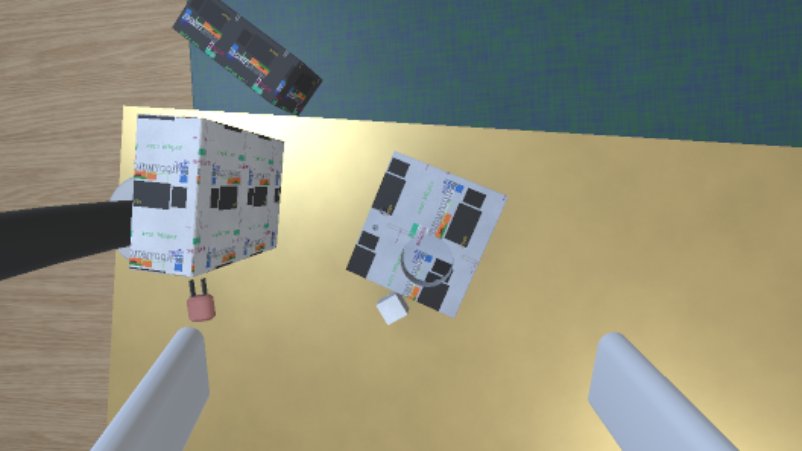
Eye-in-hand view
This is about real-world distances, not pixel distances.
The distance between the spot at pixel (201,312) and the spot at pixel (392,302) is 18.4 cm.
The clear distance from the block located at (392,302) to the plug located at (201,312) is 16.1 cm.
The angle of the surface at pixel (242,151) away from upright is 0°.
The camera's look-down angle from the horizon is 83°.
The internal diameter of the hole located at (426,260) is 4.2 cm.
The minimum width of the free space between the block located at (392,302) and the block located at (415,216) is 0.7 cm.
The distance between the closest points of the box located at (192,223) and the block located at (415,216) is 7.7 cm.
